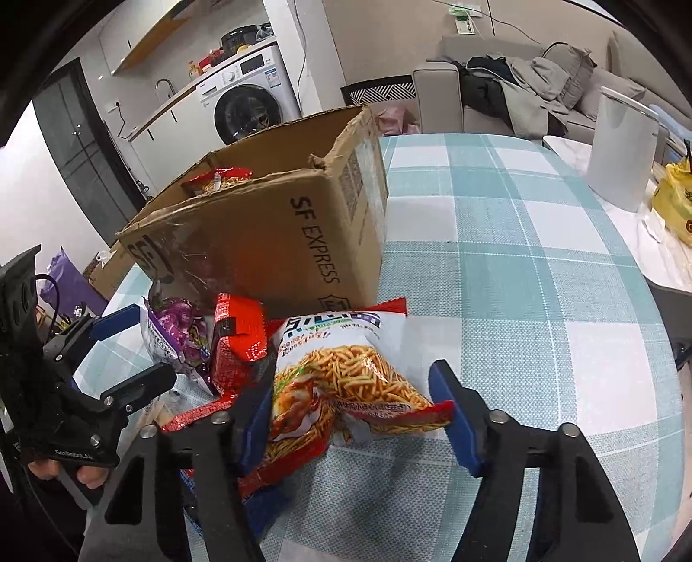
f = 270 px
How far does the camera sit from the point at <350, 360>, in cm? 11.4 centimetres.
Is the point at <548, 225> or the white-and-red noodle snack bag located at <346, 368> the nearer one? The white-and-red noodle snack bag located at <346, 368>.
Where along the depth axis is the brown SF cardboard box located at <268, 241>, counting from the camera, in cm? 12.9 centimetres.
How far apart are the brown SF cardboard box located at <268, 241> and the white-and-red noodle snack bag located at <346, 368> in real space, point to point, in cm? 7.4 centimetres.
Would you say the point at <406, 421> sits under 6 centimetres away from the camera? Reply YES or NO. NO.
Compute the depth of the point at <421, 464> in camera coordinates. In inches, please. 4.7 inches.
